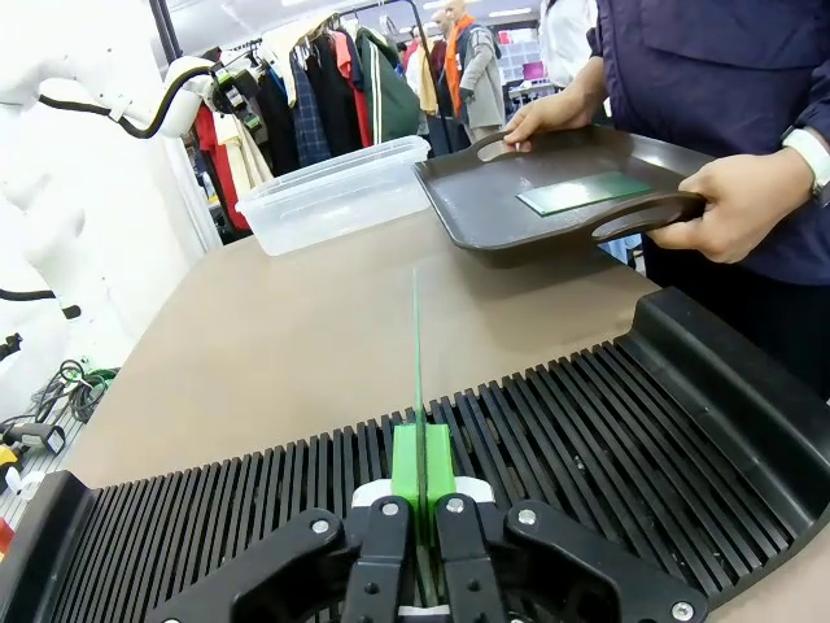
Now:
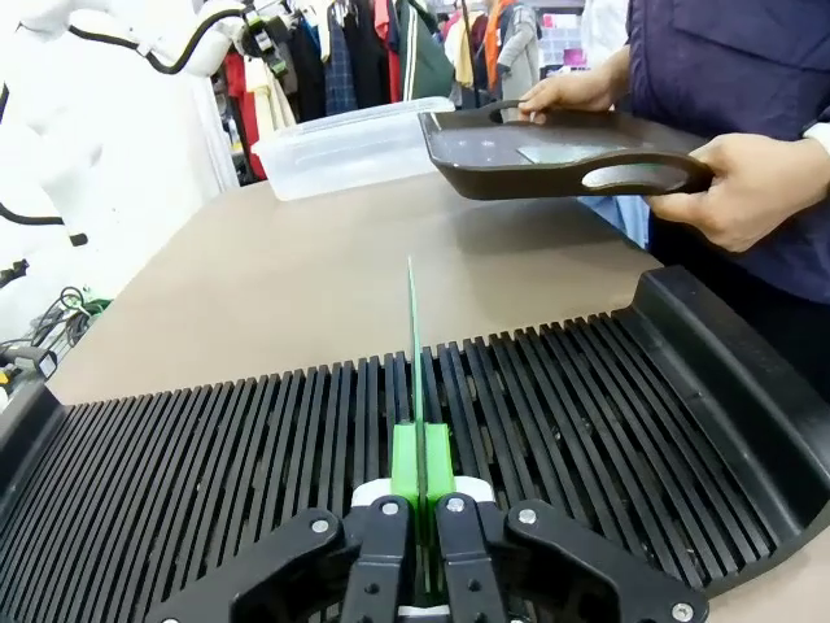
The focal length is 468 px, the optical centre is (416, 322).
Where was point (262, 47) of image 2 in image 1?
[234, 103]
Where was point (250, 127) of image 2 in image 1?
[226, 180]
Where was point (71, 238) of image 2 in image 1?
[64, 310]
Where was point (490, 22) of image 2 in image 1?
[449, 47]
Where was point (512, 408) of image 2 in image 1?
[535, 445]
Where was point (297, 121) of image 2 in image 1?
[272, 171]
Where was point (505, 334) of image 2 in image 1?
[516, 374]
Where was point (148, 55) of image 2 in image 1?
[121, 120]
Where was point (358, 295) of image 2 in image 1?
[366, 349]
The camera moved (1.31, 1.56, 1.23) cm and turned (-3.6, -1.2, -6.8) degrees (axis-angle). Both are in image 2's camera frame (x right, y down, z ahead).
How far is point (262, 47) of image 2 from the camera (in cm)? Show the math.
Match in image 1: (234, 103)
Lens distortion: too large to triangulate
Depth ≈ 69.4 cm
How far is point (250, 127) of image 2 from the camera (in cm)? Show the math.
Match in image 1: (226, 180)
Lens distortion: too large to triangulate
Depth ≈ 183.6 cm
